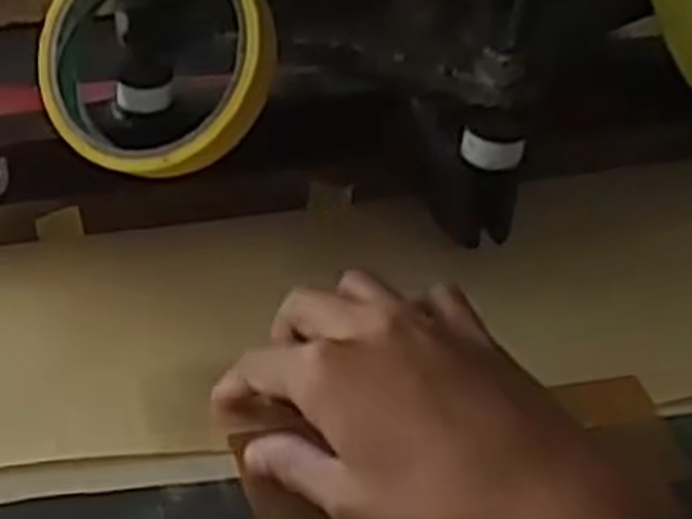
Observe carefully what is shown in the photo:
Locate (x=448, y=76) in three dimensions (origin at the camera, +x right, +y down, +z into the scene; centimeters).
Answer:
(3.4, -6.5, 39.8)

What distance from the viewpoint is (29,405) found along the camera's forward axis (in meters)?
0.380

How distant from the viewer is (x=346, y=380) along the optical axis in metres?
0.316

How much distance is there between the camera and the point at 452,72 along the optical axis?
39.7 cm

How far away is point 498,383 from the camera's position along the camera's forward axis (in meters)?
0.322

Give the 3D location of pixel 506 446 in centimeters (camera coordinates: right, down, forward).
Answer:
(4.1, 5.0, 29.9)

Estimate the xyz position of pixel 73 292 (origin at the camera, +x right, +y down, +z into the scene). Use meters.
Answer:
(-0.114, 0.014, 0.434)

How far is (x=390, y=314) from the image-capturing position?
1.091 ft

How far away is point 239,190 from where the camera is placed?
1.556ft

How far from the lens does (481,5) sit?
40.9cm

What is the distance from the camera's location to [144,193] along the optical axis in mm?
460

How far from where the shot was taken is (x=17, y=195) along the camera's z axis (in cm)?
44.2
